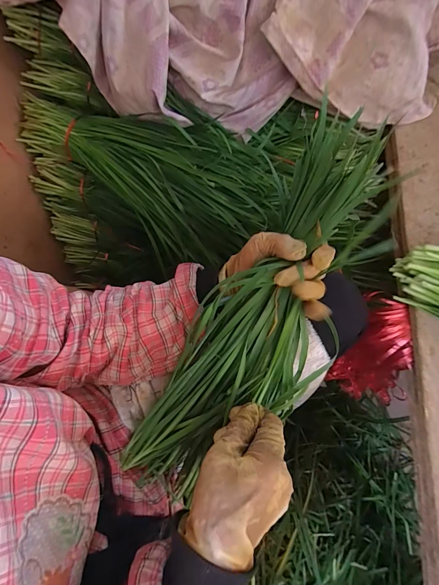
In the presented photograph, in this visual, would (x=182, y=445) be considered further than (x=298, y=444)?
No

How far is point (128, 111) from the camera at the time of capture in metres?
0.517

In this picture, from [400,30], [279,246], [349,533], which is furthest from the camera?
[349,533]

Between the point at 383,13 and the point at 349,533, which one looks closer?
the point at 383,13

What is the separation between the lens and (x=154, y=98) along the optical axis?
464mm

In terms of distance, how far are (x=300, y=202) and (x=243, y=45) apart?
1.034 ft

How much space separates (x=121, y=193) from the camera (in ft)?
1.766

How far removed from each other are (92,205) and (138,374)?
16.34 inches

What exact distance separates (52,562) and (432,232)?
542 millimetres

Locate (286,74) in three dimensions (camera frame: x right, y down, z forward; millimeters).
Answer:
(104, -338, 463)

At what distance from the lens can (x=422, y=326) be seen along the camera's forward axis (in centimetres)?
36.6

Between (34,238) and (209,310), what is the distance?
0.506 meters

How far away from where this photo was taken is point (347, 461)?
576 mm

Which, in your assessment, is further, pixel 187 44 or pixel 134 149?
pixel 134 149

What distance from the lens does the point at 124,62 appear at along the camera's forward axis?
1.493 ft

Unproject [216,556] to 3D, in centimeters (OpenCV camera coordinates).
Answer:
(-0.2, 17.4, 19.7)

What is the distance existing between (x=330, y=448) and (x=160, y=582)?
0.457 m

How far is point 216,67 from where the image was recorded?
0.449 metres

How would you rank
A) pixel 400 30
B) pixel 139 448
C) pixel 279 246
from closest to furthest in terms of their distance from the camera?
pixel 279 246, pixel 139 448, pixel 400 30

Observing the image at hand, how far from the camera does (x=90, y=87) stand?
566mm

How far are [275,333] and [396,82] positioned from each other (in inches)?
17.58

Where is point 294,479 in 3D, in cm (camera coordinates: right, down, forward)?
(12.1, 30.1, 48.1)

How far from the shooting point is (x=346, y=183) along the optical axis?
10.39 inches
